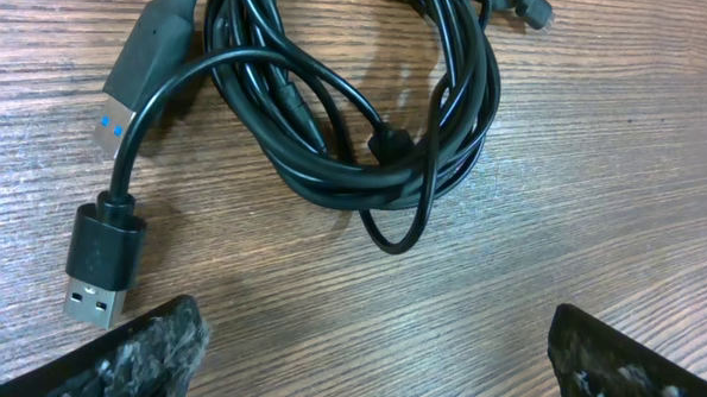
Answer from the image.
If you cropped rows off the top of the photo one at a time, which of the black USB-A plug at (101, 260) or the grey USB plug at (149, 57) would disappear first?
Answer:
The grey USB plug
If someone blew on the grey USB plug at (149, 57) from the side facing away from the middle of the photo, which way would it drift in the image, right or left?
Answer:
Right
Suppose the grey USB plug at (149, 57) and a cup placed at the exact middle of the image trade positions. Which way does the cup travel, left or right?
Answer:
Left
